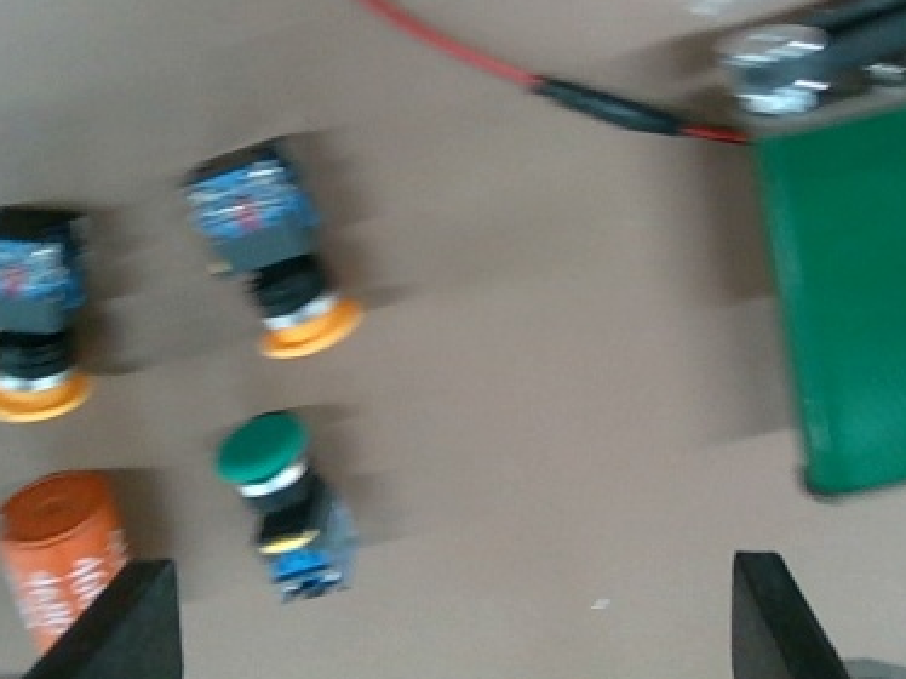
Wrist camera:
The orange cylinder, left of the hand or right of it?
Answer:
left
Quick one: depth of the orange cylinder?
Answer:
383 mm
